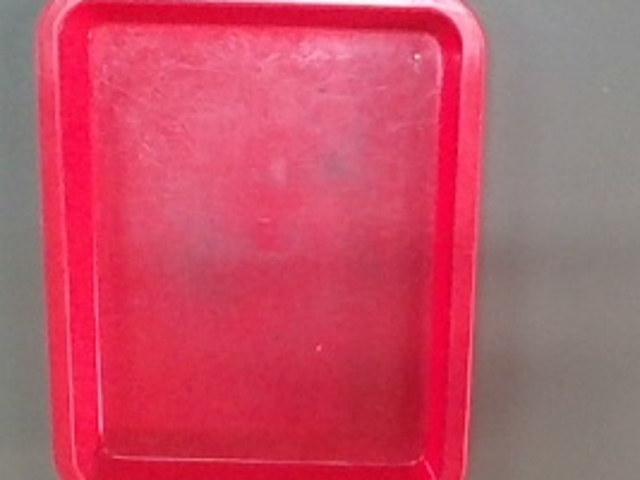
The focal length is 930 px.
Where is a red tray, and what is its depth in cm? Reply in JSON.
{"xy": [262, 152], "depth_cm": 58.5}
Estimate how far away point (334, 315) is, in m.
0.60
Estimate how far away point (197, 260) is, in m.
0.60
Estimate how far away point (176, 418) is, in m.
0.62
